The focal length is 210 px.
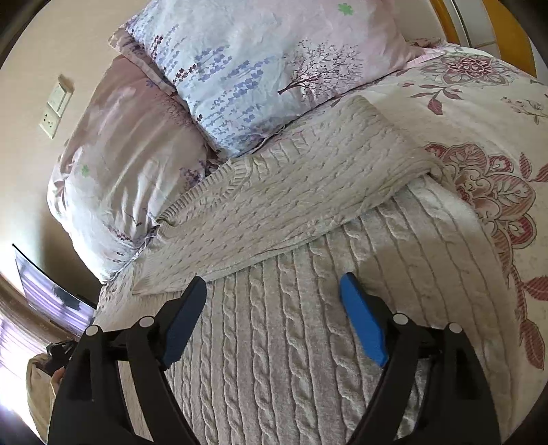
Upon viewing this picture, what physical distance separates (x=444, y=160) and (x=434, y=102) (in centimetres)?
10.2

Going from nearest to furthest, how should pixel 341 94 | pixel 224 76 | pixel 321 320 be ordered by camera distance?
pixel 321 320, pixel 224 76, pixel 341 94

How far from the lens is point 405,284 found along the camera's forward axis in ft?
0.297

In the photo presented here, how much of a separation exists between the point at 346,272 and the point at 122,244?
44.1cm

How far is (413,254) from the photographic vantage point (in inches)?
3.78

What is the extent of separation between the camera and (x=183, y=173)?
312 millimetres

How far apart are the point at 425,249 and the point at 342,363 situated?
0.246ft

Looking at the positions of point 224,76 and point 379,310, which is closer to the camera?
point 379,310

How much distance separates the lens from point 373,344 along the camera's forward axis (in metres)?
0.065

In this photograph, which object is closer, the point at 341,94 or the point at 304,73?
the point at 304,73

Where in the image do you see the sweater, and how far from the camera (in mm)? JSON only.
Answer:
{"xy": [308, 308], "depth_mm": 119}

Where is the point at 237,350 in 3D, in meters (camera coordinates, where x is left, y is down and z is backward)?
(0.025, 0.090, -0.129)

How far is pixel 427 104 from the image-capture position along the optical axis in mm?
159

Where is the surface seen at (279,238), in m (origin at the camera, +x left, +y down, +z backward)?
(-0.005, 0.013, -0.171)

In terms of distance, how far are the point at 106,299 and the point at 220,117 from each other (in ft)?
1.837

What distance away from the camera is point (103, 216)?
0.314 meters

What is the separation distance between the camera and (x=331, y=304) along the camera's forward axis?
0.111 meters

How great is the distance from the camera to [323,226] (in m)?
0.147

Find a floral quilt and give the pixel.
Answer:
[480, 102]
